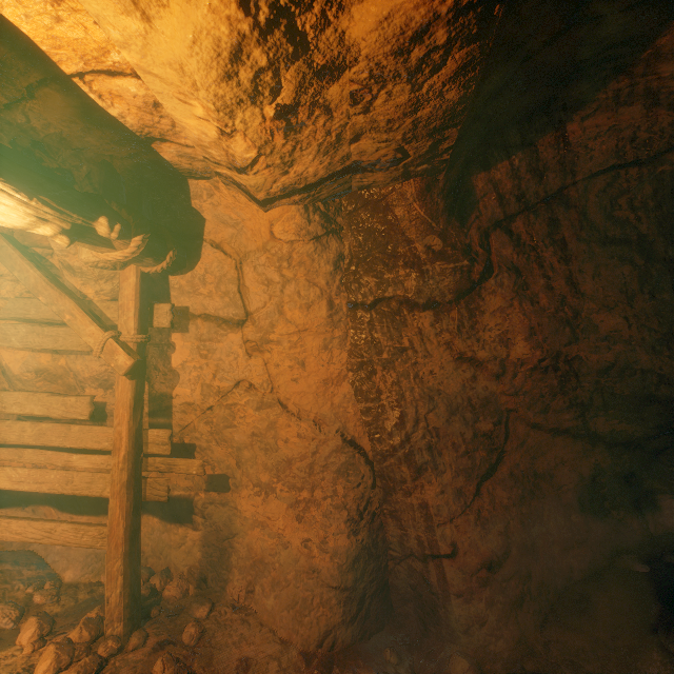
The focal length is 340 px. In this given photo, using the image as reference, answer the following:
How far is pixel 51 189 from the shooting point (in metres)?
1.96

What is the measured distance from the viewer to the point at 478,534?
328 cm

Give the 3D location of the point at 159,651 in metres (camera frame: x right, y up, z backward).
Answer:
(-1.68, -2.97, -3.18)

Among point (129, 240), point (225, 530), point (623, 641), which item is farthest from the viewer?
point (225, 530)

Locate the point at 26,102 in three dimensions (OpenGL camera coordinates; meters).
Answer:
(-1.90, 1.43, -2.06)

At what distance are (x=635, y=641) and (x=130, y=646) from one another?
4.46m

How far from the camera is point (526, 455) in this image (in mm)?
3576

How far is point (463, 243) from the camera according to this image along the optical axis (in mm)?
3285

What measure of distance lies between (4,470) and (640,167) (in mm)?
6791

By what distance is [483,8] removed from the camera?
1.47m

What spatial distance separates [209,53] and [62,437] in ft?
12.5

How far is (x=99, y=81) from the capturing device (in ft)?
6.38

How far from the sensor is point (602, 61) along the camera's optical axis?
2410 millimetres

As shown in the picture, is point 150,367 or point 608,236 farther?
point 150,367

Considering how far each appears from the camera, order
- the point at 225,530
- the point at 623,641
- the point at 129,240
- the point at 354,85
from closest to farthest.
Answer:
the point at 354,85, the point at 129,240, the point at 623,641, the point at 225,530

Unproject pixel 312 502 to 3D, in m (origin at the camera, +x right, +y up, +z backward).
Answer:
(-0.26, -1.77, -3.60)

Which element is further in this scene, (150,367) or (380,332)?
(150,367)

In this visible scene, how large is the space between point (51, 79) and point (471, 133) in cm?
279

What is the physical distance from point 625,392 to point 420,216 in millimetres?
2731

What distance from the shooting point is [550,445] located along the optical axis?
11.9 feet

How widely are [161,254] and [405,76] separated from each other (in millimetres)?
2407

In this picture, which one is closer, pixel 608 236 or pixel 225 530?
pixel 608 236

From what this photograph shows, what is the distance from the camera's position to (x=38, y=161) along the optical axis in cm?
258
